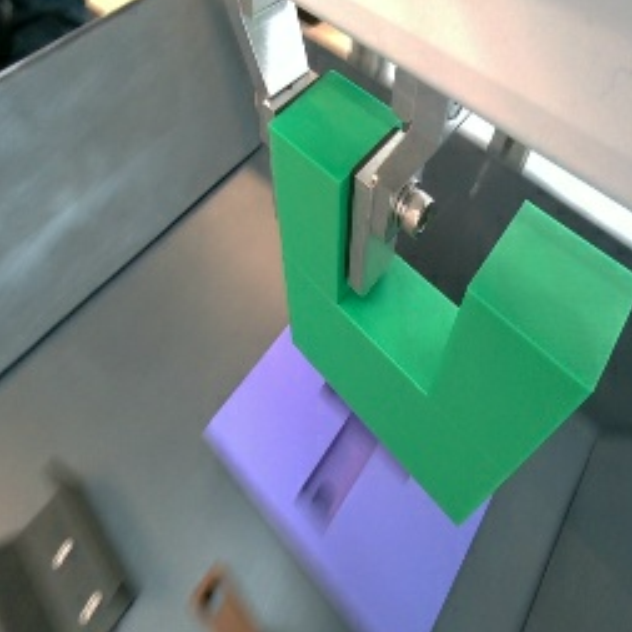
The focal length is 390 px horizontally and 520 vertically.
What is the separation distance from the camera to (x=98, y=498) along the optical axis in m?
0.393

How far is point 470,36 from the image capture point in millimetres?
63

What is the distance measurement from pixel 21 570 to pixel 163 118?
16.96 inches

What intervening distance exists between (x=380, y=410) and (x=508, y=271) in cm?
7.6

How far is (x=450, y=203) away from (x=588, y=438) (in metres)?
0.244

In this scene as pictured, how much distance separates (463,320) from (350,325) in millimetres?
50

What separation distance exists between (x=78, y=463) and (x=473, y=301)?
44.3 cm

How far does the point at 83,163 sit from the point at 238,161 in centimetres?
21.1

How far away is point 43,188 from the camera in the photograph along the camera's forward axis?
1.526ft

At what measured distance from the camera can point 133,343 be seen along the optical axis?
0.469 metres

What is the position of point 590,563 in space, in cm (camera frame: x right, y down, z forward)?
(24.3, 16.4, 34.6)

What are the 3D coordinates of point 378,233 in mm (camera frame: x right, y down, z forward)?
(19, -18, 117)

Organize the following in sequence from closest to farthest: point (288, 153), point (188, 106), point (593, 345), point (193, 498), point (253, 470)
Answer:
1. point (593, 345)
2. point (288, 153)
3. point (253, 470)
4. point (193, 498)
5. point (188, 106)

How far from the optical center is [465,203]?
42.7cm

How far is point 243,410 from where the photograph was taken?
0.377 m

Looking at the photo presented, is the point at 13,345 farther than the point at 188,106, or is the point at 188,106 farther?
the point at 188,106

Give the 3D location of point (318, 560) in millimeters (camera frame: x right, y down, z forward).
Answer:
(2, 153, 323)

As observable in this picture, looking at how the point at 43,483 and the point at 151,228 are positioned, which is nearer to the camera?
the point at 43,483

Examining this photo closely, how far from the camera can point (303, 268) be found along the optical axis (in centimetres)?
14.7

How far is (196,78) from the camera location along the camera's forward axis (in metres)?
0.563

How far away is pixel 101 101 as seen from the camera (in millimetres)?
498

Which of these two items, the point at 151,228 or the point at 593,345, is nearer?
the point at 593,345

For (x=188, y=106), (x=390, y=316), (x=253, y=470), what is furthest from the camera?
(x=188, y=106)
